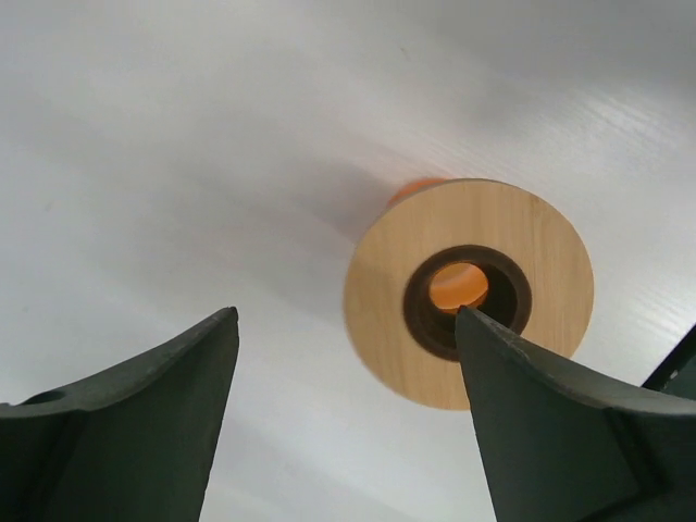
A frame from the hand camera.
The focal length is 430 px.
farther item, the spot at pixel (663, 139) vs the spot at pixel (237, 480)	The spot at pixel (237, 480).
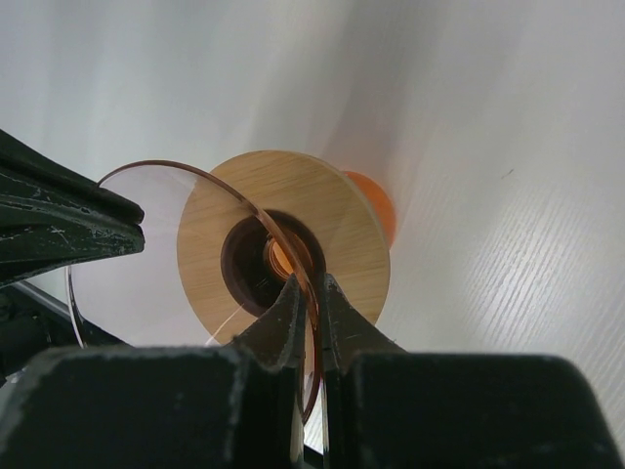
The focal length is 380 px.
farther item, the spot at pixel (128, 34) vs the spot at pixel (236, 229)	The spot at pixel (128, 34).
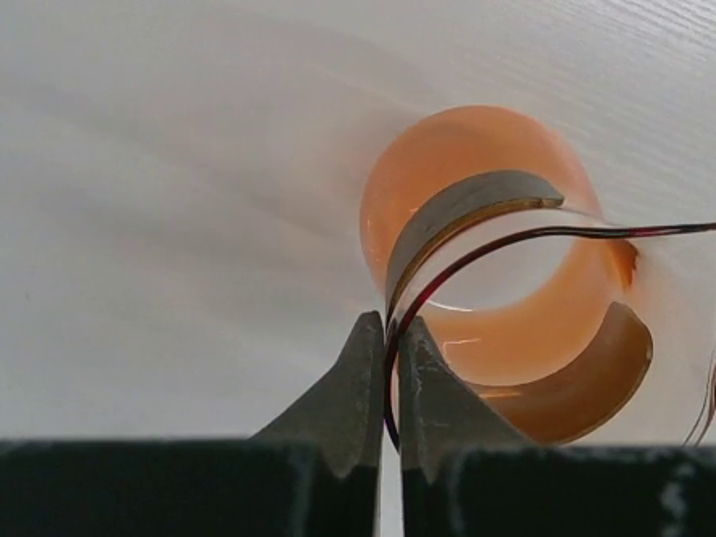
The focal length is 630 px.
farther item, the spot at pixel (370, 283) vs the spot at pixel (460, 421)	The spot at pixel (370, 283).
